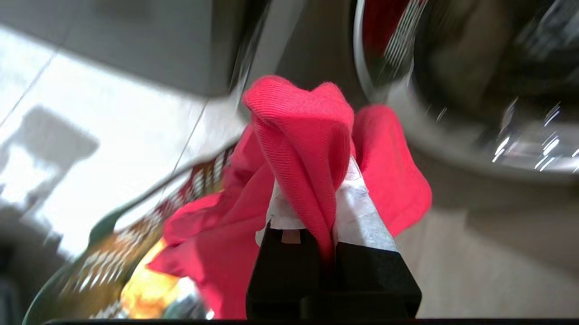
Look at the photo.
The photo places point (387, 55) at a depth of 0.330 m.
